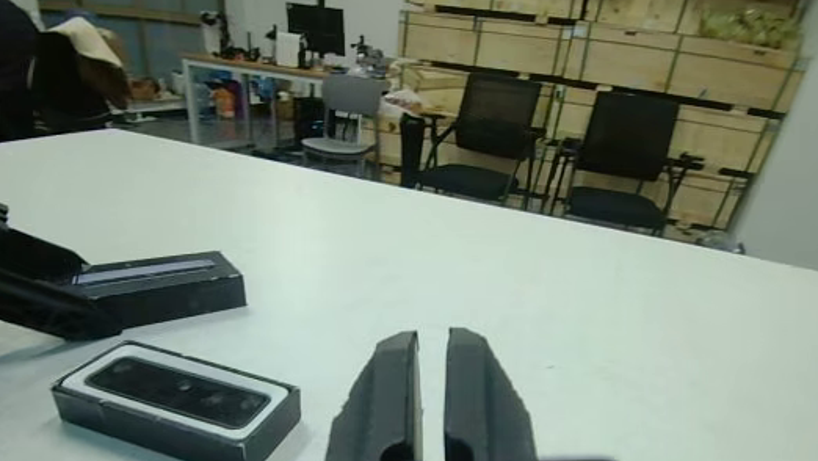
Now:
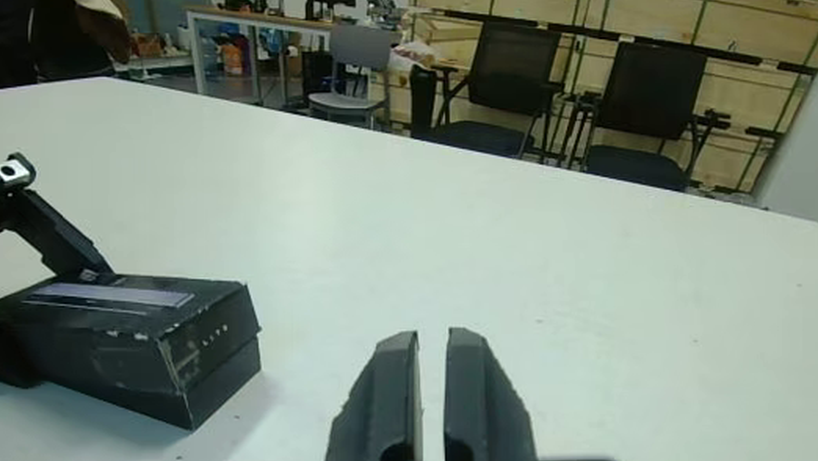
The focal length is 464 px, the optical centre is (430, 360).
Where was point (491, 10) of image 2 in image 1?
[475, 61]
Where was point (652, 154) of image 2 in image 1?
[631, 194]
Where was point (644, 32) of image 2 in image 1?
[620, 81]
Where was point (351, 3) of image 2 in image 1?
[341, 53]
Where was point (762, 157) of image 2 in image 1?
[735, 196]
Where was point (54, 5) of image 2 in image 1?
[54, 53]
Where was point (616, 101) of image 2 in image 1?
[595, 145]
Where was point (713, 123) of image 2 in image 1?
[688, 165]
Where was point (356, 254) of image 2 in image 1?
[370, 304]
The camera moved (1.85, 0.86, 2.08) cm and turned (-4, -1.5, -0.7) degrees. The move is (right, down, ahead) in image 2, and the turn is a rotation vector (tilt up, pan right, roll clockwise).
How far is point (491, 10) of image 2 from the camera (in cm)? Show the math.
Same point in image 1: (475, 61)
Lens distortion: small
Without the rotation = (475, 61) rotated by (4, 1.5, 0.7) degrees = (494, 13)
Disparity in x = 494 - 491 = 3 px, too small to triangulate
Estimated depth ~ 280.4 cm
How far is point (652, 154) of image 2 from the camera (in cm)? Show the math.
Same point in image 1: (631, 194)
Lens distortion: small
Without the rotation = (631, 194) rotated by (4, 1.5, 0.7) degrees = (654, 157)
Disparity in y = 157 - 154 = 3 px, too small to triangulate
Estimated depth ~ 244.1 cm
